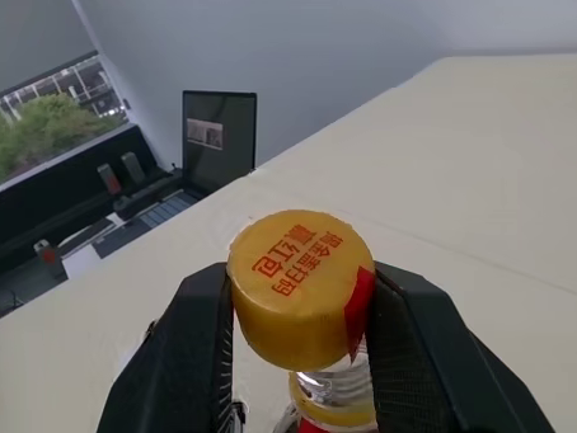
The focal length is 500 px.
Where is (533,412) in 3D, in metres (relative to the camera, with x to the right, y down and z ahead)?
(0.030, 0.024, 0.063)

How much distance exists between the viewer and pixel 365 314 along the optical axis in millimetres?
91

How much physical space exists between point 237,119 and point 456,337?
894 millimetres

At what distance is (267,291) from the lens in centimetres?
8.8

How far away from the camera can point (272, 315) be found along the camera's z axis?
0.085 m

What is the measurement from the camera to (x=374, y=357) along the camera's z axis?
91 millimetres

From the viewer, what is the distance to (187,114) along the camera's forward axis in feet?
3.507

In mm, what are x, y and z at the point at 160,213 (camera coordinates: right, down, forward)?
(-265, -5, 1018)

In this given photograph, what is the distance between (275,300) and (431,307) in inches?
1.00

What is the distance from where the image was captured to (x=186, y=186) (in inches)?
43.61

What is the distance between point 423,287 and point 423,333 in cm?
1.3

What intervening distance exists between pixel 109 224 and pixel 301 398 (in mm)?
1016

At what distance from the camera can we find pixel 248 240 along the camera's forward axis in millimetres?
95

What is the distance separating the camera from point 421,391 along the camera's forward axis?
0.223ft

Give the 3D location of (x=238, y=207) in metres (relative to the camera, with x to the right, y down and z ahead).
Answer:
(-0.065, -0.011, 0.638)

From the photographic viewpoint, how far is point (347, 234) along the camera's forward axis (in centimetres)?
9.8
